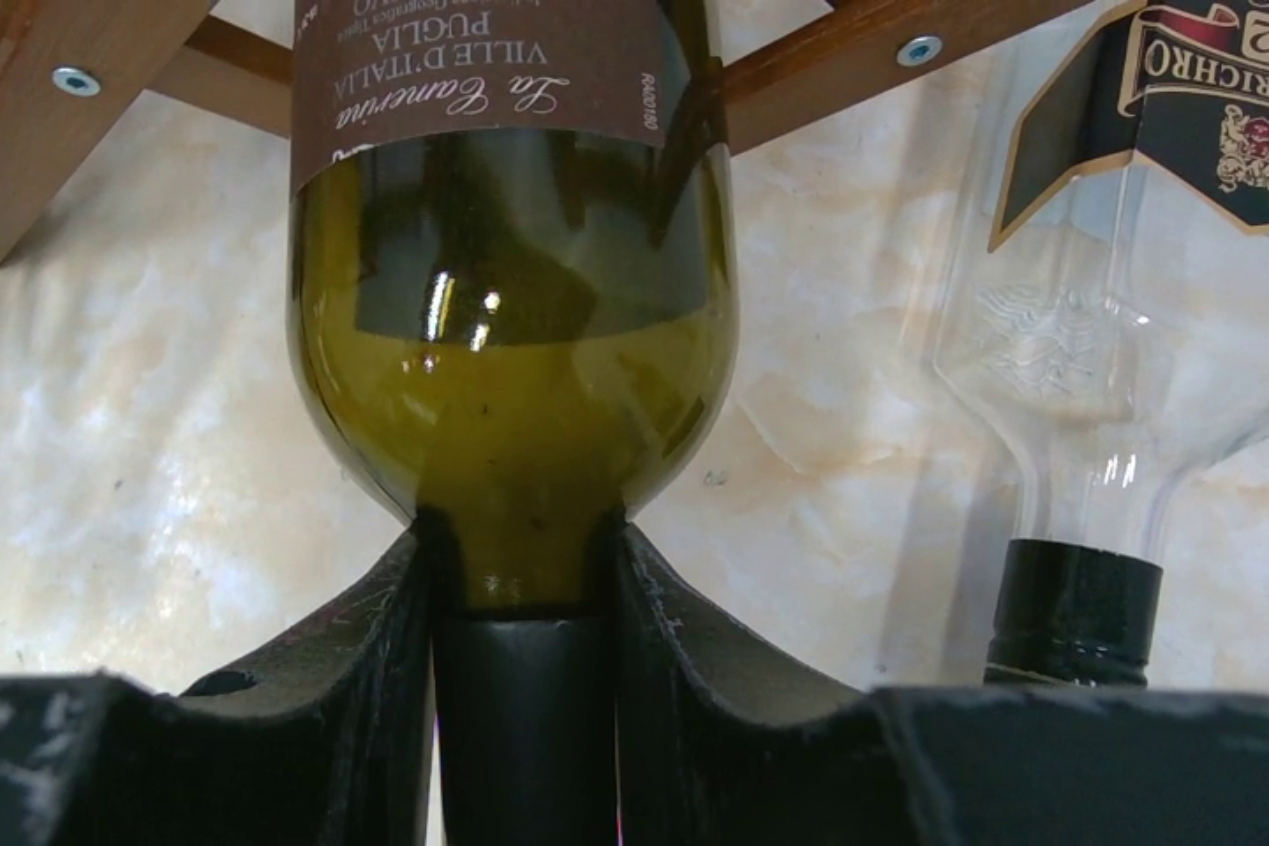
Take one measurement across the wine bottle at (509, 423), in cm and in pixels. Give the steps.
Actual size ≈ 6.2 cm
Edge pixels: (318, 423), (709, 423)
Size in the image = 709 - 318 = 391 px
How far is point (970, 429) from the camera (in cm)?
21.2
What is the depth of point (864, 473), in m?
0.210
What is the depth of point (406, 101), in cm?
9.8
